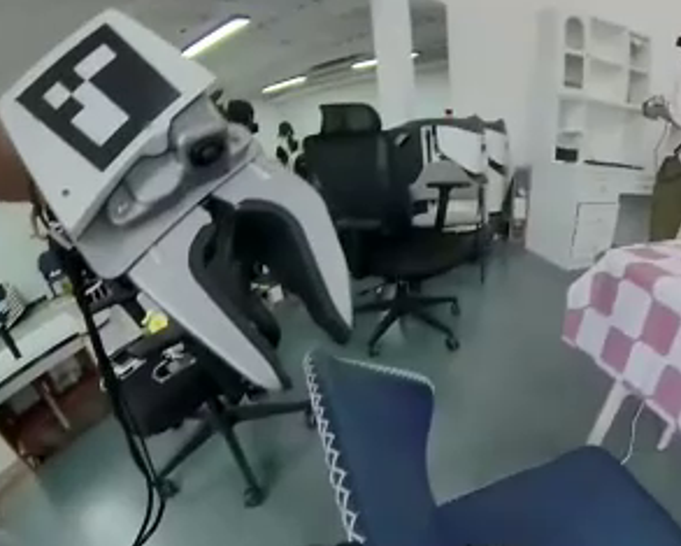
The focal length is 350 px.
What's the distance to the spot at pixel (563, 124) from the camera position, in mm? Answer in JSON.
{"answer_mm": 2372}
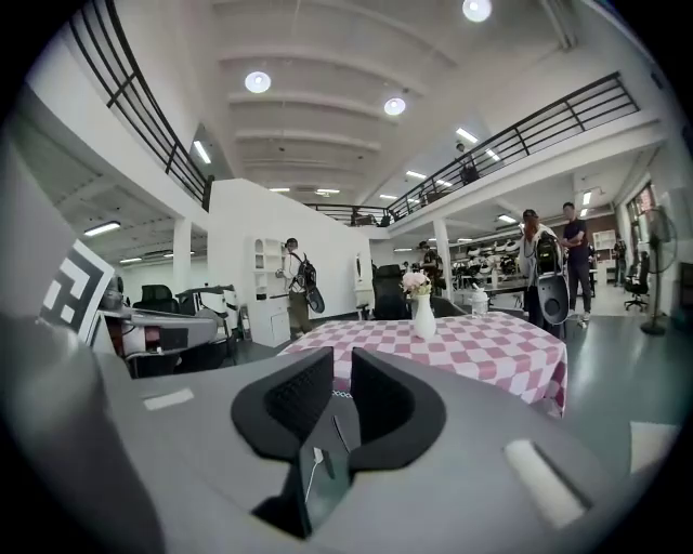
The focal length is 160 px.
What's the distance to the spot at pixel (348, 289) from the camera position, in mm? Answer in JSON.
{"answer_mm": 3943}
